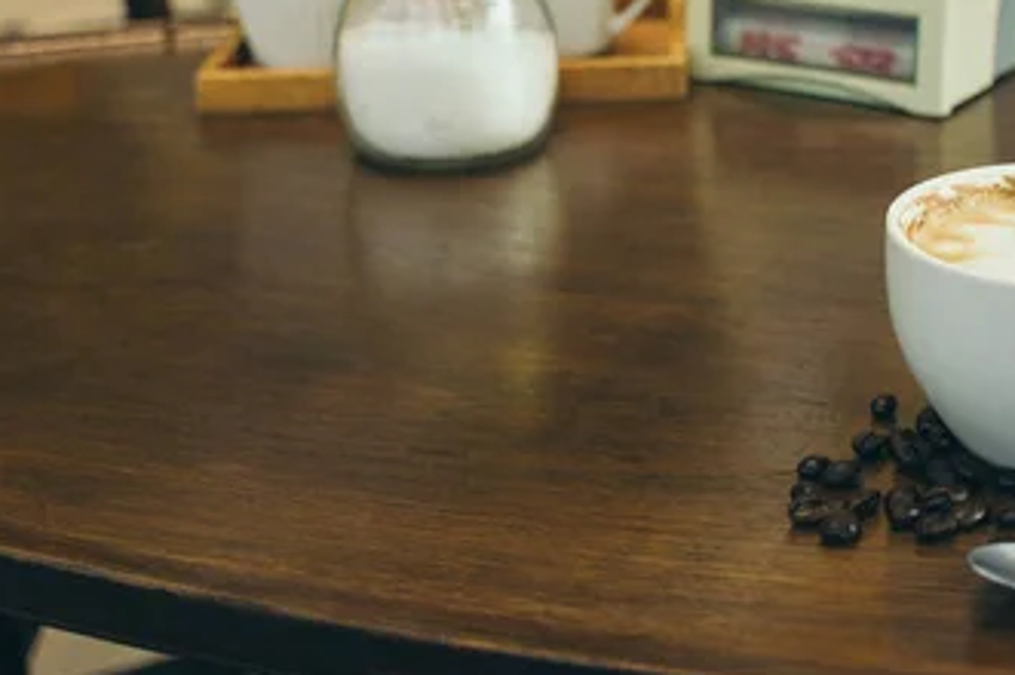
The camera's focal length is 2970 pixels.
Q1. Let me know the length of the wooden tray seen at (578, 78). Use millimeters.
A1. About 198 millimeters.

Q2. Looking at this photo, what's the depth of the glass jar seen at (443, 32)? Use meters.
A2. Depth: 1.120 meters.

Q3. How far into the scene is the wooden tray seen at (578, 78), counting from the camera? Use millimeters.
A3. Roughly 1199 millimeters from the viewpoint.

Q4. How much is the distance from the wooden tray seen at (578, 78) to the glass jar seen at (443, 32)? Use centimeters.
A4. About 9.5 centimeters apart.

